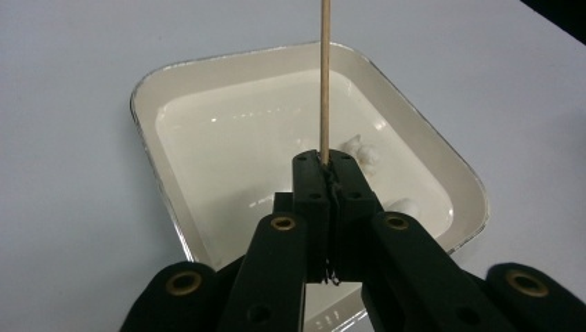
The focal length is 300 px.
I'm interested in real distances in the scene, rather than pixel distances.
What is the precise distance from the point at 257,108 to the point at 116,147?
78mm

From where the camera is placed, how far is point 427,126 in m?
0.18

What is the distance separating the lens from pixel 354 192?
3.16 inches

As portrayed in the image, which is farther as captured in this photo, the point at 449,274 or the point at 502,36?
the point at 502,36

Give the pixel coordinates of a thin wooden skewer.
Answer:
(325, 76)

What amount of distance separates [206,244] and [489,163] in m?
0.19

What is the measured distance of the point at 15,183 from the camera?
0.424 ft

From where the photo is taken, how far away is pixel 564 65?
11.90 inches

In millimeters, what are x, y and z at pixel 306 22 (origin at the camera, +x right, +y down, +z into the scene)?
(11, -119, 248)

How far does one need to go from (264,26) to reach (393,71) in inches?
4.18

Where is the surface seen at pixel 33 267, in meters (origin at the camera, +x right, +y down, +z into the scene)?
(-0.098, 0.038, 0.113)

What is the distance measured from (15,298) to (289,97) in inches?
6.21

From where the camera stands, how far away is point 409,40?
26.7cm

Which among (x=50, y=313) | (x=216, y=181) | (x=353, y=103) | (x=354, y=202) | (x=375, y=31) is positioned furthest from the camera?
(x=375, y=31)

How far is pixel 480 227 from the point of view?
14.4 centimetres

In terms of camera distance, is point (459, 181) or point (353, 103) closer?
point (459, 181)

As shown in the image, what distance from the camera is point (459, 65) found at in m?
0.26

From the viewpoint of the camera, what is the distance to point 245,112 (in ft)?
0.58
